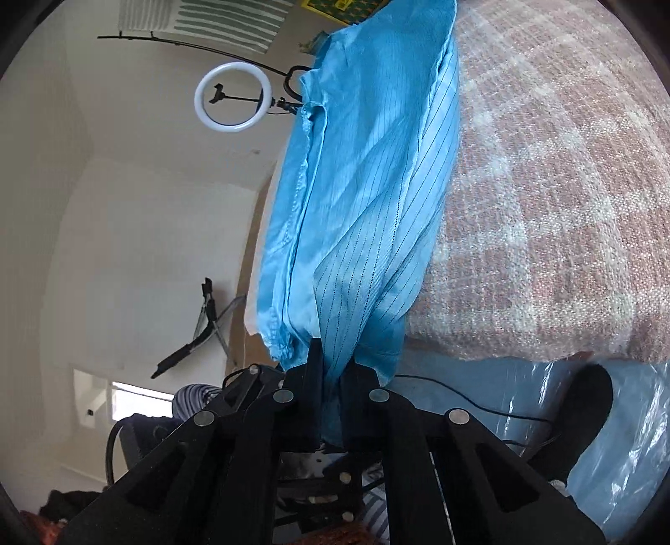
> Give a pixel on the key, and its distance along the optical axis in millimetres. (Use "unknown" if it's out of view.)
unknown
> In this picture, how far from the camera is the surface at <158, 337>? No need to be exact.
2272 mm
